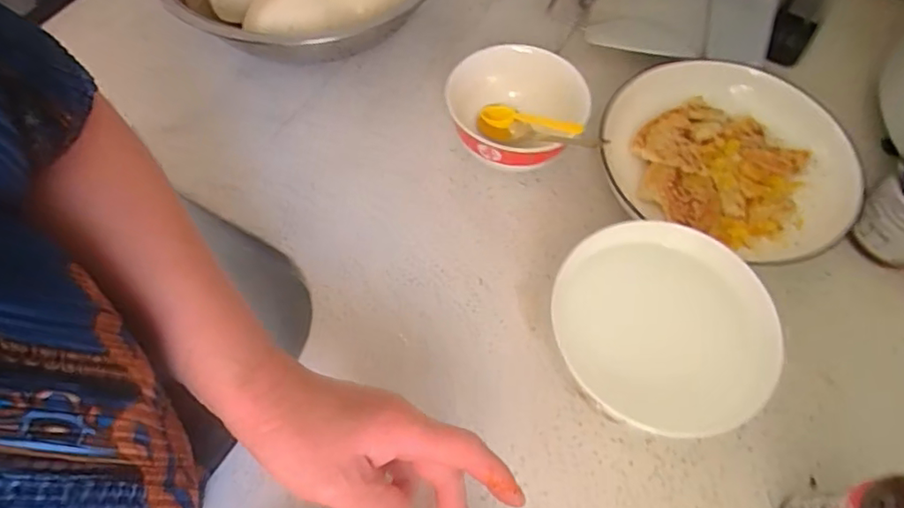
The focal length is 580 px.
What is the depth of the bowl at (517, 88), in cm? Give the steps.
Endpoints: (445, 104), (591, 104)
Real size: about 12.3 cm
Size in the image = 591 - 445 = 146 px
Depth = focal length * real size / size in the image = 580 * 12.3 / 146 = 48.9 cm
